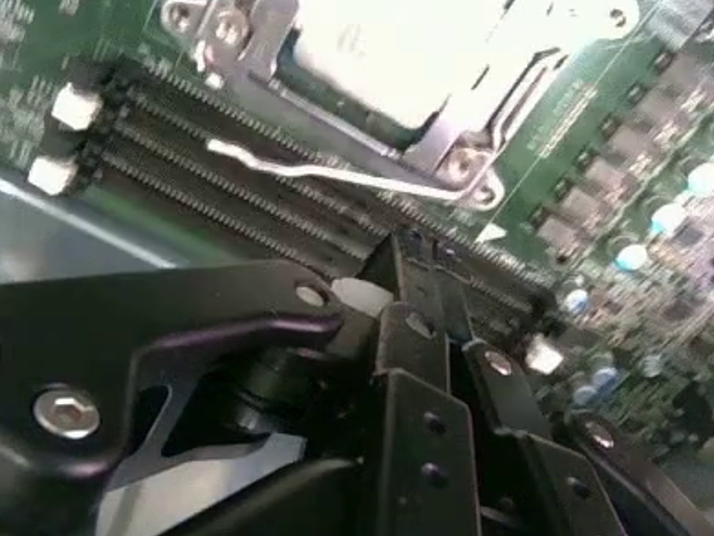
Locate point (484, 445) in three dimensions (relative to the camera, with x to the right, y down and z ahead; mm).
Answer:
(19, 26, 104)

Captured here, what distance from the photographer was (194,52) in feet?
0.62

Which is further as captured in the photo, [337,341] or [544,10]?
[544,10]

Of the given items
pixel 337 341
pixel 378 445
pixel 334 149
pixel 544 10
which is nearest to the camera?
pixel 378 445

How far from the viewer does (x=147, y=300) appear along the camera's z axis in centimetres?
9.0

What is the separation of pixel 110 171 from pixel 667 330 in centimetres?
17.5

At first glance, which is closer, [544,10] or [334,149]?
[544,10]

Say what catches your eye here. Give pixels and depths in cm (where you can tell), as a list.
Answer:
- cpu cover [511, 114]: 19.1 cm
- thin silver wire lever [332, 172]

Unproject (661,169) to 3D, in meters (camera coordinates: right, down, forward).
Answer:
(0.085, -0.027, 0.202)

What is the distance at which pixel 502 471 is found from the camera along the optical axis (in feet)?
0.33

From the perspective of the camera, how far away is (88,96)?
18.2cm

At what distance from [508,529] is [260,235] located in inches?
5.56

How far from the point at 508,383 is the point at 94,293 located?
0.07m

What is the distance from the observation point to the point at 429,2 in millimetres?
176

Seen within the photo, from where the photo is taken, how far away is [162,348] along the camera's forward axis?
3.34 inches

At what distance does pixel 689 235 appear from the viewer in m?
0.21

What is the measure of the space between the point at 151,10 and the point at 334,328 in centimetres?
11.7

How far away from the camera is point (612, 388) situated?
241 mm
